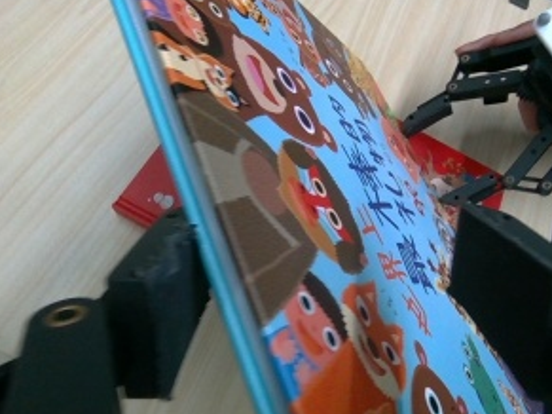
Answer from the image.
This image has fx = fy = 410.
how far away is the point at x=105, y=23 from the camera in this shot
About 332mm.
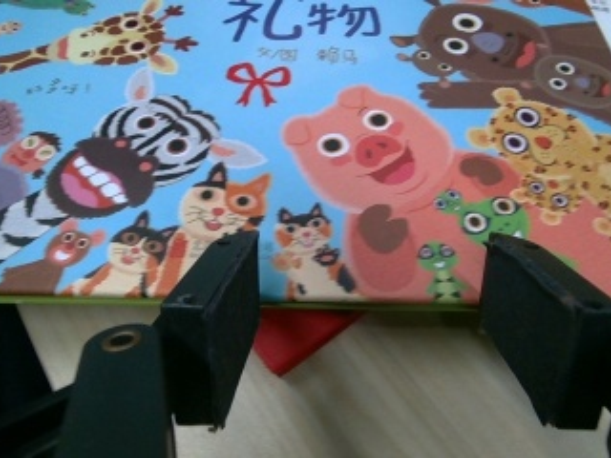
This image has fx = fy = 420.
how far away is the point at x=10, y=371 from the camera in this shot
About 202mm.
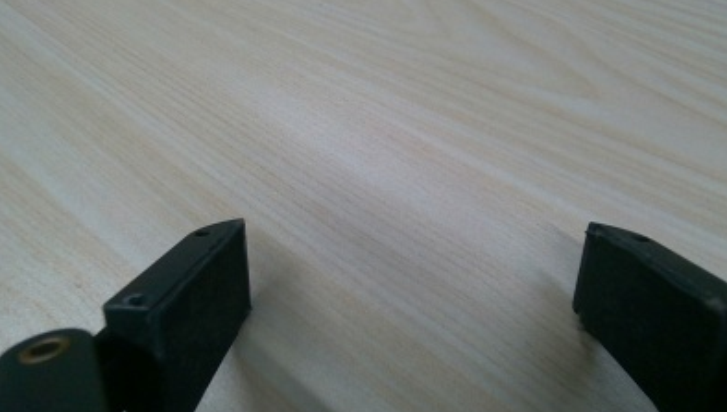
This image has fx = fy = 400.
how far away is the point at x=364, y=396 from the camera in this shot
About 89mm.
